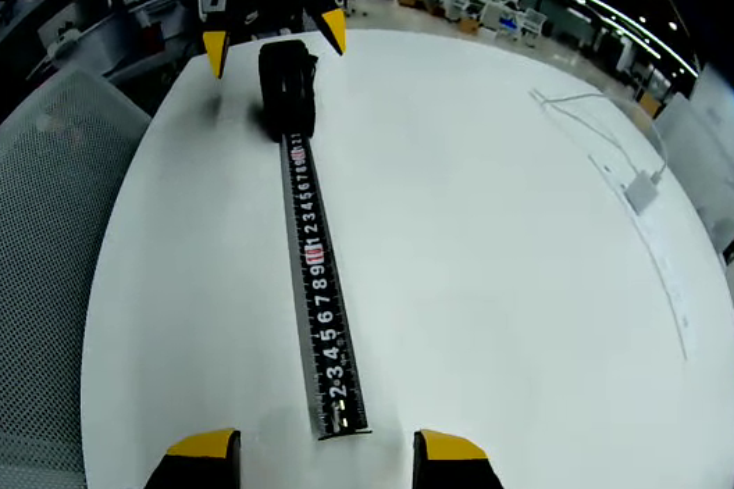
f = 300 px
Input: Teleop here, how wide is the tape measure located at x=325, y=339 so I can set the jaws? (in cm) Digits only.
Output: 2.5
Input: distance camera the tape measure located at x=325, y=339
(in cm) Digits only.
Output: 15.2
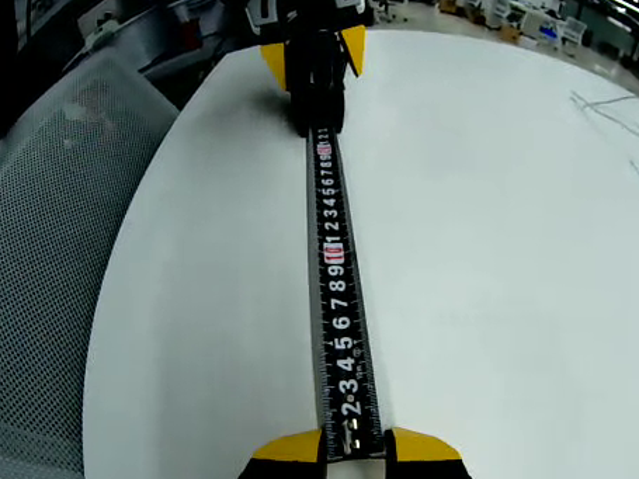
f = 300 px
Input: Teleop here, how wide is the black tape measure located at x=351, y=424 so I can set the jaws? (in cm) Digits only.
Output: 2.5
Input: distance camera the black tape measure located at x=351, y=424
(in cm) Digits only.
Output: 11.1
